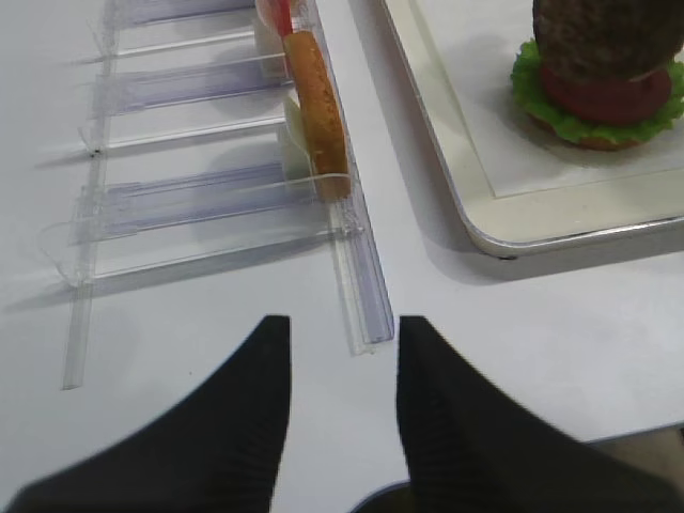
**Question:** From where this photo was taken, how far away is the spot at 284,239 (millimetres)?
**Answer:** Around 337 millimeters

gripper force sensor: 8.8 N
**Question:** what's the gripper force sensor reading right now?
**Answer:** the gripper force sensor reads 8.8 N.

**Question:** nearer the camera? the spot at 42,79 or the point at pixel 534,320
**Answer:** The point at pixel 534,320

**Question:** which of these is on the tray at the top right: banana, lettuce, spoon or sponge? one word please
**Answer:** lettuce

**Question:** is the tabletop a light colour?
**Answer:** yes, it's whitish

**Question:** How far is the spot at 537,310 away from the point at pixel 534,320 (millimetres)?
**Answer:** Around 6 millimeters

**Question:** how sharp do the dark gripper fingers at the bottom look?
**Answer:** they're blurry and out of focus.

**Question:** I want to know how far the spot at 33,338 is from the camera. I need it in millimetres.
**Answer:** Around 308 millimeters

